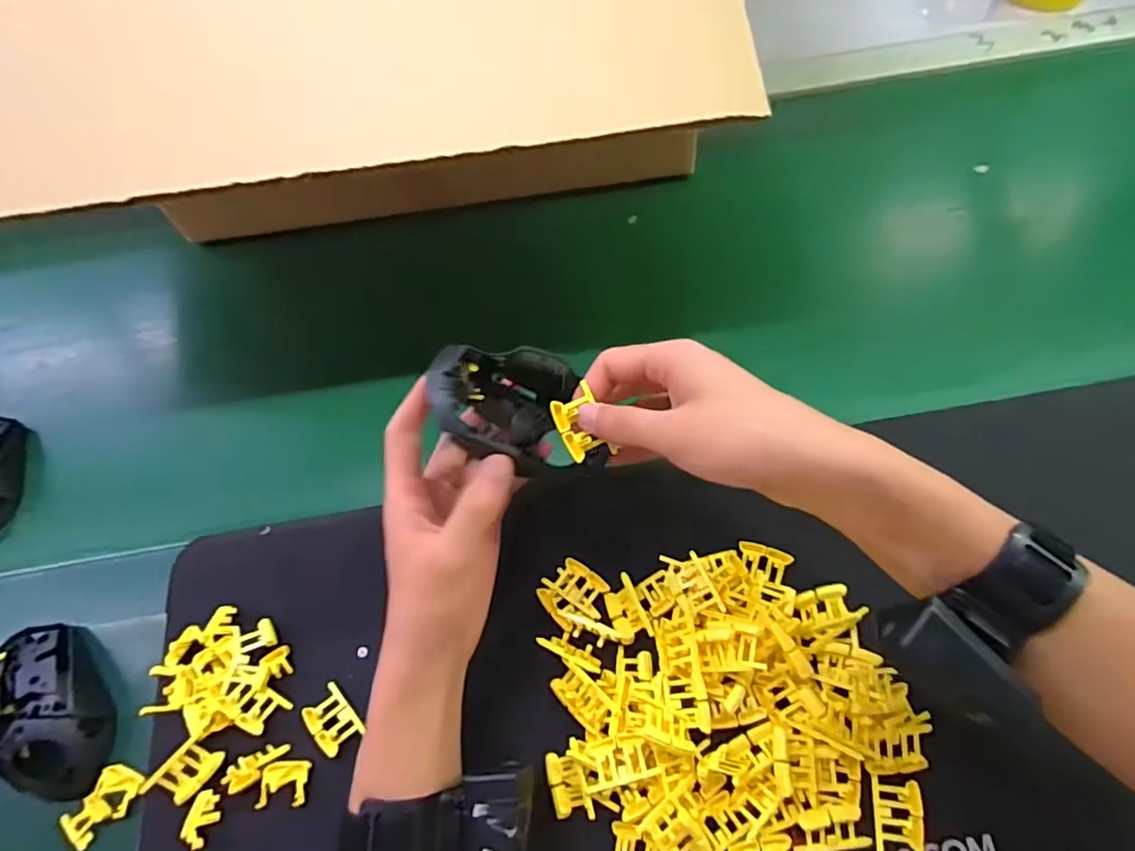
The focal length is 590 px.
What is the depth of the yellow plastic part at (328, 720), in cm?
37.9
